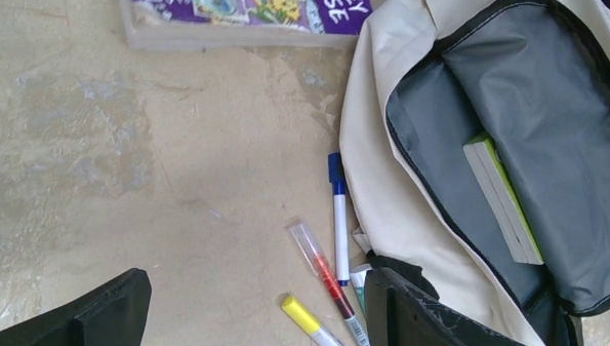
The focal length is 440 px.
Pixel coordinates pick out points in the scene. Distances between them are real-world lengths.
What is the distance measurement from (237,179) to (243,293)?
0.265 ft

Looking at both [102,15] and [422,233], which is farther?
[422,233]

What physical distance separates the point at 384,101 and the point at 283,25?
0.108m

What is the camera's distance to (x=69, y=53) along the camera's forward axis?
0.904ft

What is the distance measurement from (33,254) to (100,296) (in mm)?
174

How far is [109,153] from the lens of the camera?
0.276m

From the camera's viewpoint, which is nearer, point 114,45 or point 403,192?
point 114,45

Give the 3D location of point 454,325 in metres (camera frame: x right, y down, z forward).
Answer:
(0.032, 0.033, 0.094)

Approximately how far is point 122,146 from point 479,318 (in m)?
0.299

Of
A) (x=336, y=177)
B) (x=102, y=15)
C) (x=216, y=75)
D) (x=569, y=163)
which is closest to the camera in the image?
(x=102, y=15)

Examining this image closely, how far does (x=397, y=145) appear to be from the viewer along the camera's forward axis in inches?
12.17

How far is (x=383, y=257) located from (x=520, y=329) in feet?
0.349

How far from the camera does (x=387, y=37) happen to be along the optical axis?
1.100ft

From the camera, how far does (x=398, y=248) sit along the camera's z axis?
0.327 meters

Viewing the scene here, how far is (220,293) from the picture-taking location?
0.296 metres

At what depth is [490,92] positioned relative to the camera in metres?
0.384

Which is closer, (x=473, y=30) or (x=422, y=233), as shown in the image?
(x=422, y=233)

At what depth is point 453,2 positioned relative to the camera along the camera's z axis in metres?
0.421

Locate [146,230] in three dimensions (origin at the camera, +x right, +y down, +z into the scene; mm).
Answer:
(-103, 37, 279)

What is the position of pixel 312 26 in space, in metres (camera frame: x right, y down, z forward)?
(0.005, -0.115, 0.358)

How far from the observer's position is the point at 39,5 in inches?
10.71

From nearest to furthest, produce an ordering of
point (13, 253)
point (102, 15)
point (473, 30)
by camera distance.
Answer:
1. point (13, 253)
2. point (102, 15)
3. point (473, 30)

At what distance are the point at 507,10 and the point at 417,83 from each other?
0.291ft
